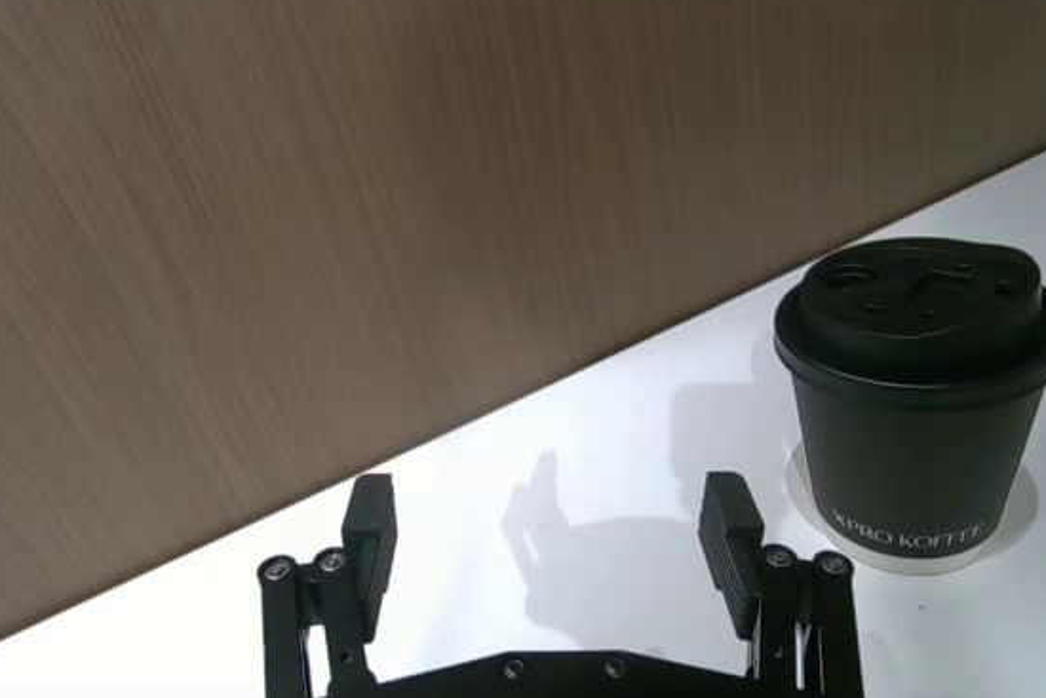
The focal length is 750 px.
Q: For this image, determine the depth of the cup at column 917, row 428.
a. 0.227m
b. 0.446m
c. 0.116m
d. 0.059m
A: a. 0.227m
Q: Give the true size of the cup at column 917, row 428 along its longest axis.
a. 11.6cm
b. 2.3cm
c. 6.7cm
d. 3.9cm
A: a. 11.6cm
